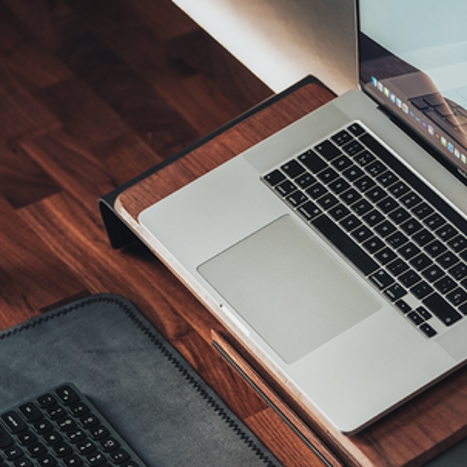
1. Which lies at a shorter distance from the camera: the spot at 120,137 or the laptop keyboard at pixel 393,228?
laptop keyboard at pixel 393,228
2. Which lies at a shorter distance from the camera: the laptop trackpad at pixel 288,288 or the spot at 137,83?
laptop trackpad at pixel 288,288
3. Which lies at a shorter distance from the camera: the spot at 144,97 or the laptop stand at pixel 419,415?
laptop stand at pixel 419,415
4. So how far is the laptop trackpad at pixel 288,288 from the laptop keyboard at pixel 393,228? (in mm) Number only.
112
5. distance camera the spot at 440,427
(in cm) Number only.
138.1
